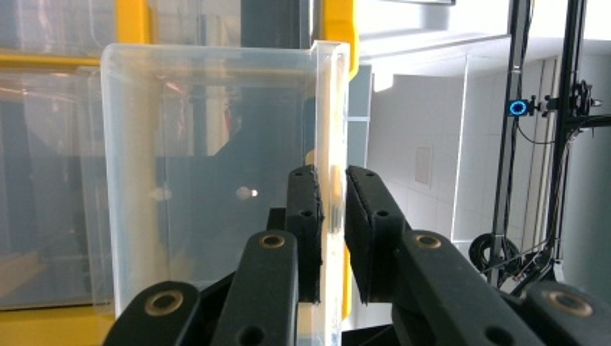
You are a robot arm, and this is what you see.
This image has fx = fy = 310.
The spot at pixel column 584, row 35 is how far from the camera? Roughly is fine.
4 feet

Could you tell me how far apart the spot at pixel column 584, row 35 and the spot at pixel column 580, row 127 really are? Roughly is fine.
1 foot

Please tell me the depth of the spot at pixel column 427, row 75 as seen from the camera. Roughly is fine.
7 feet

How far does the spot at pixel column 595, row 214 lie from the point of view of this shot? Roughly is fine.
6 feet

